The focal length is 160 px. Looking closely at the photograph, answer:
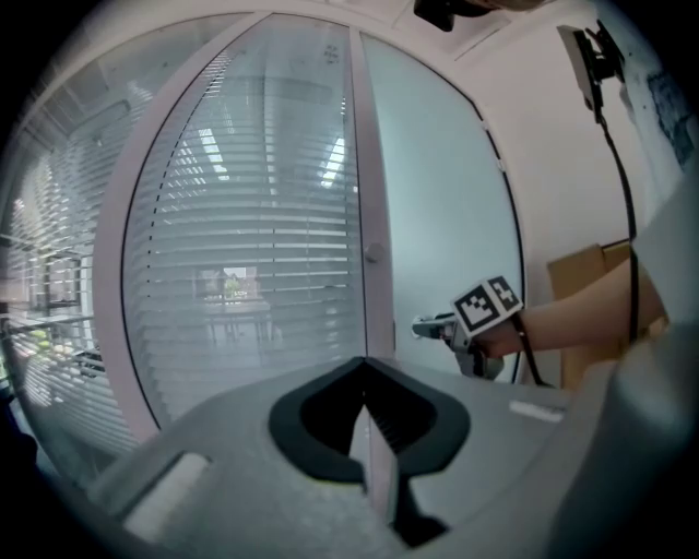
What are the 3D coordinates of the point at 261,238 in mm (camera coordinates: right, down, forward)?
(-129, -52, 206)

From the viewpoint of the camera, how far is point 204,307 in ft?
0.564

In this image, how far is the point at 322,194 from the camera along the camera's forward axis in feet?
0.791

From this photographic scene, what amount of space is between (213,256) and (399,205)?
0.332 metres

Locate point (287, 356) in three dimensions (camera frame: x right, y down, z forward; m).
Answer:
(-0.097, 0.116, 0.213)

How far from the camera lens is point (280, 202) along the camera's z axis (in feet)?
0.708

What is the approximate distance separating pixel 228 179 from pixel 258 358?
0.262m

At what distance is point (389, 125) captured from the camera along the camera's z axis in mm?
323

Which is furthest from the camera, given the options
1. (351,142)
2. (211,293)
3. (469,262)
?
(469,262)

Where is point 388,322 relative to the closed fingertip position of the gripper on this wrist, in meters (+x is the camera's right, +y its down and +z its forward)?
(0.046, 0.023, 0.152)

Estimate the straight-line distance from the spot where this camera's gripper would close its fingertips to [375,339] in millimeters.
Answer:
157

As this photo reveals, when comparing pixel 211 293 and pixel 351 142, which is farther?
pixel 351 142

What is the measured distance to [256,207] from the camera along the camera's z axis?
20.2cm

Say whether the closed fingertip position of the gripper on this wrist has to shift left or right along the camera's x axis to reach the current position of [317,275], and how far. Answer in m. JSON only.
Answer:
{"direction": "left", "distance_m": 0.063}

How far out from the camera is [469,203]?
1.398ft

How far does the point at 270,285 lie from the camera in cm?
20.9

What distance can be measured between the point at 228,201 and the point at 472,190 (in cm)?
64.8

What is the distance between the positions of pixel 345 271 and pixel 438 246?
24.2 centimetres

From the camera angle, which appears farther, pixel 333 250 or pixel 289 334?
pixel 333 250

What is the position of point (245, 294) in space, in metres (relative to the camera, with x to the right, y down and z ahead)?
(-0.147, 0.024, 0.196)

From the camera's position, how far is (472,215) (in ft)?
1.402

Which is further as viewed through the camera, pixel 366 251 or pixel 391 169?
pixel 391 169

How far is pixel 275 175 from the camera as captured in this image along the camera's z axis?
21.2cm

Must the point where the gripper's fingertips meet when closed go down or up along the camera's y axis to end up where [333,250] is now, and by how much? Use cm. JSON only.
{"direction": "up", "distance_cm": 9.2}

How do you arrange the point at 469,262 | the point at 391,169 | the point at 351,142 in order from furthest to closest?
the point at 469,262 → the point at 391,169 → the point at 351,142

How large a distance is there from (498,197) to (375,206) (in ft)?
2.260

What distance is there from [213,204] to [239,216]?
45 millimetres
